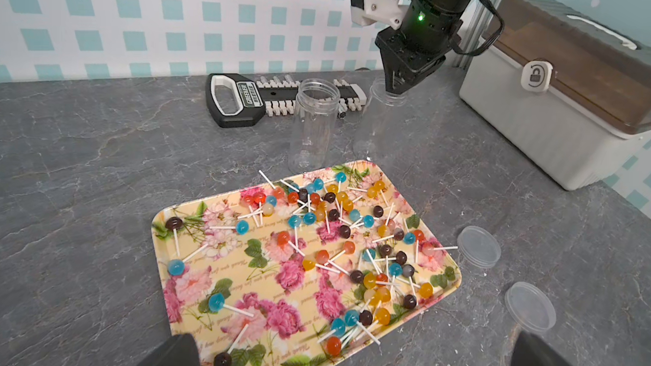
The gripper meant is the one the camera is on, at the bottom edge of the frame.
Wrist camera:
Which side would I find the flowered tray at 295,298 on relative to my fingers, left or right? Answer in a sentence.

The answer is left.

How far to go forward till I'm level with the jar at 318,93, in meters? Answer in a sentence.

The jar at 318,93 is 0.358m ahead.

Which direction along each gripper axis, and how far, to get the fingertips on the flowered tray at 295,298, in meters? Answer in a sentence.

Move the gripper 0.054m left, 0.164m down and 0.172m forward.

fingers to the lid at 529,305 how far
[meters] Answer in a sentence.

The fingertips are 0.359m from the lid at 529,305.

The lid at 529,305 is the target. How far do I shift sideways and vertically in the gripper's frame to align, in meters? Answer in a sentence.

In the gripper frame, pointing the fingers straight at the lid at 529,305 calls for a shift of 0.205m right and 0.211m down.

